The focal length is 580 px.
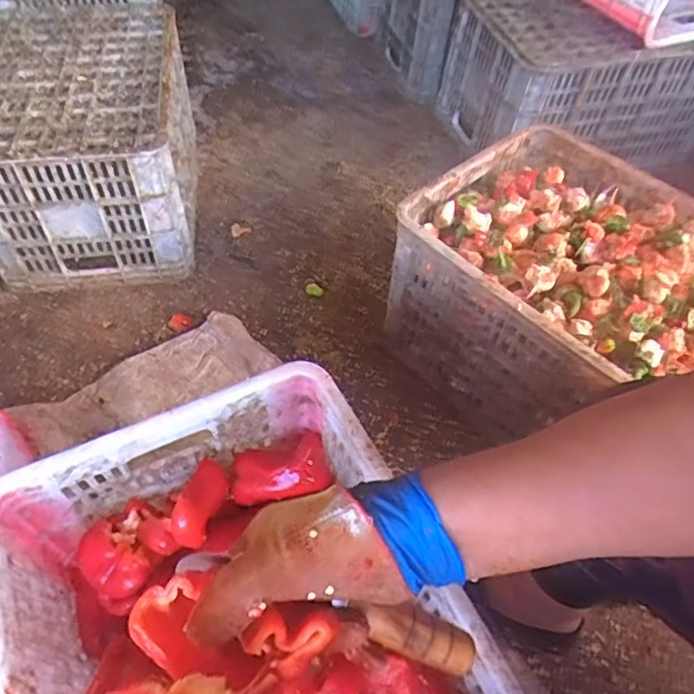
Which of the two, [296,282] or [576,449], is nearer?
[576,449]

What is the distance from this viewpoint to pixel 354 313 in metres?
1.028

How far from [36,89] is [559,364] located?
90.8 cm

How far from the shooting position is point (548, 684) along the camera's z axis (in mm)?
721

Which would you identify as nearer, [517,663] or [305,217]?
[517,663]

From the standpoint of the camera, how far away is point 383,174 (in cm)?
124.6

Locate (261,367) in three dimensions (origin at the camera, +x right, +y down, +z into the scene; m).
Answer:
(-0.140, 0.032, 0.933)

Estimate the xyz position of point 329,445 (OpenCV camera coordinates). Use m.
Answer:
(-0.020, 0.111, 0.658)

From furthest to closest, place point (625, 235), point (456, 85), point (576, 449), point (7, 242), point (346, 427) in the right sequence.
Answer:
point (456, 85) > point (7, 242) > point (625, 235) > point (346, 427) > point (576, 449)

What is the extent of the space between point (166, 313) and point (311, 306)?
25.8cm

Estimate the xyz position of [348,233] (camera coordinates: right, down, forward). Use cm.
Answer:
(0.3, -22.8, 114.7)

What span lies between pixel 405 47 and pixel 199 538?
1201 millimetres

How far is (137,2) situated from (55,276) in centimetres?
58.0

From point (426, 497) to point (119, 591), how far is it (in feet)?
1.383

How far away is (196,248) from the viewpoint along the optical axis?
1.088 meters

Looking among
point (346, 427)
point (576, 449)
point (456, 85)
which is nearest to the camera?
point (576, 449)

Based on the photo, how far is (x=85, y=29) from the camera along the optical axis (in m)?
1.019

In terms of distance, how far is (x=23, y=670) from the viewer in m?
0.473

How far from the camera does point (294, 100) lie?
139.2 cm

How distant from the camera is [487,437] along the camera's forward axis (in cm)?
90.1

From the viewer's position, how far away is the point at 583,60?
106.4cm

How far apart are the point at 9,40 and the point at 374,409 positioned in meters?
0.922

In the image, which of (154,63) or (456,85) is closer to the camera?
(154,63)
